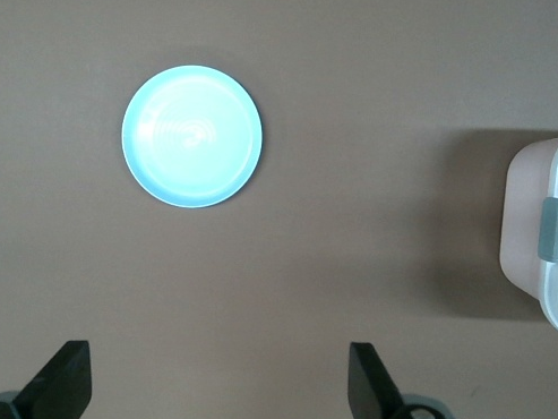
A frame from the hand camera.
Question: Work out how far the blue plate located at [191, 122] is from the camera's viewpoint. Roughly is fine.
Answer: 58 centimeters

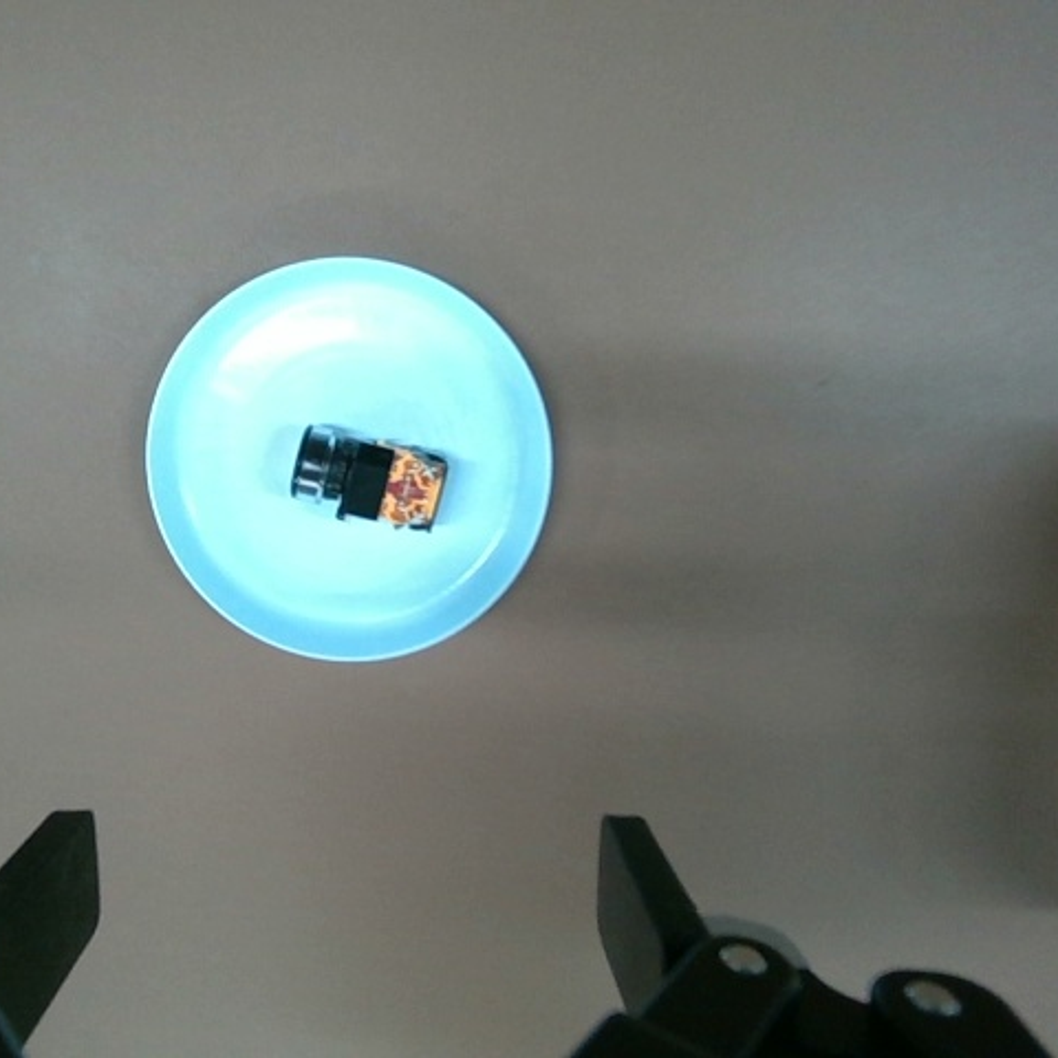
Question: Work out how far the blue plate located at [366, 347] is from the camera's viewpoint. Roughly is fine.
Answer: 39 centimeters

